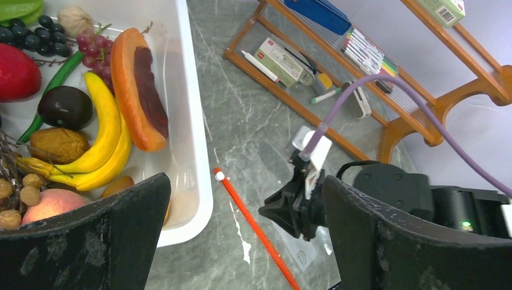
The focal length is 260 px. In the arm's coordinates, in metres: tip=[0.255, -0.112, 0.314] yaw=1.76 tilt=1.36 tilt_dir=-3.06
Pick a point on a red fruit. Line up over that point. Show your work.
Red fruit: at (20, 72)
Where the gripper would land: (175, 222)
Offset right in the picture ≈ -0.212 m
Offset up in the picture ≈ 0.177 m
Picture right, in the arm's axes = (cos(yaw), sin(yaw)) = (cos(1.76), sin(1.76)) = (-0.188, 0.982)
Picture up, in the arm's axes = (-sin(yaw), cos(yaw)) = (-0.982, -0.188)
Move = offset right × picture right + offset up × picture up = -0.212 × (-0.188, 0.982) + 0.177 × (-0.982, -0.188) = (-0.134, -0.241) m
Target = tip + move = (0.255, -0.112) + (-0.134, -0.241) = (0.121, -0.353) m
Length of the move = √((-0.134)² + (-0.241)²) = 0.276 m
Lined up to begin with (within 0.02 m)? 0.276 ≥ 0.02, so no
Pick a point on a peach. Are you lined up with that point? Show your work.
Peach: at (61, 200)
Where the gripper would land: (175, 222)
Offset right in the picture ≈ -0.125 m
Offset up in the picture ≈ 0.022 m
Picture right, in the arm's axes = (cos(yaw), sin(yaw)) = (cos(1.76), sin(1.76)) = (-0.188, 0.982)
Picture up, in the arm's axes = (-sin(yaw), cos(yaw)) = (-0.982, -0.188)
Move = offset right × picture right + offset up × picture up = -0.125 × (-0.188, 0.982) + 0.022 × (-0.982, -0.188) = (0.002, -0.127) m
Target = tip + move = (0.255, -0.112) + (0.002, -0.127) = (0.257, -0.239) m
Length of the move = √(0.002² + (-0.127)²) = 0.127 m
Lined up (within 0.02 m)? 0.127 ≥ 0.02, so no
